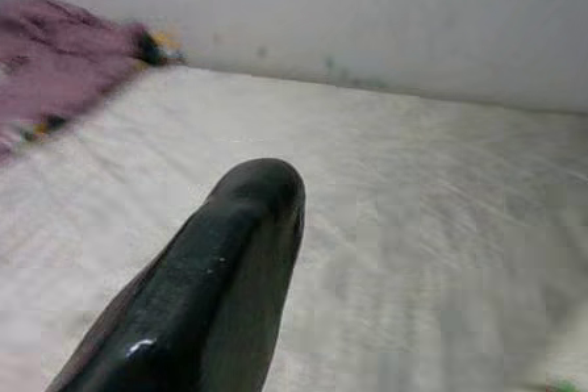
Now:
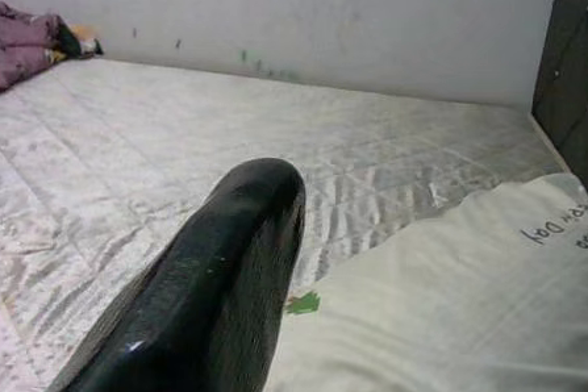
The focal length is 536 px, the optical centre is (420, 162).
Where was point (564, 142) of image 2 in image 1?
out of view
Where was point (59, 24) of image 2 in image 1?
[142, 31]
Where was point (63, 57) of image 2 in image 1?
[146, 65]
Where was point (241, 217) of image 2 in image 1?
on the gripper
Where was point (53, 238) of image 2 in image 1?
hidden
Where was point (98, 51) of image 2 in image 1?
[180, 59]
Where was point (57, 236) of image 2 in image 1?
hidden
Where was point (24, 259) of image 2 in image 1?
hidden
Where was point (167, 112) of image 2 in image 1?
[266, 128]
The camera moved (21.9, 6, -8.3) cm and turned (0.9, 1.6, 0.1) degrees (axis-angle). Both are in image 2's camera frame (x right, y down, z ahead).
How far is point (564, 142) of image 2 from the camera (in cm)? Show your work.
Same point in image 1: out of view, so can't triangulate
Depth ≈ 127.7 cm
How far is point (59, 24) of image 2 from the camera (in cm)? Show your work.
Same point in image 1: (142, 31)
Lens distortion: small
Corrected for the turn = (142, 31) rotated by (-0.9, -1.6, -0.1) degrees = (124, 38)
Disparity in x = 124 - 59 = 65 px
Pixels from centre = 124 - 420 = -296 px
Depth = (focal length * move right - pixels from centre * move ahead) / disparity = (536 * 21.9 - (-296) * (-8.3)) / 65 = (11738.4 - 2456.8) / 65 = 9281.6 / 65 = 142.8 cm
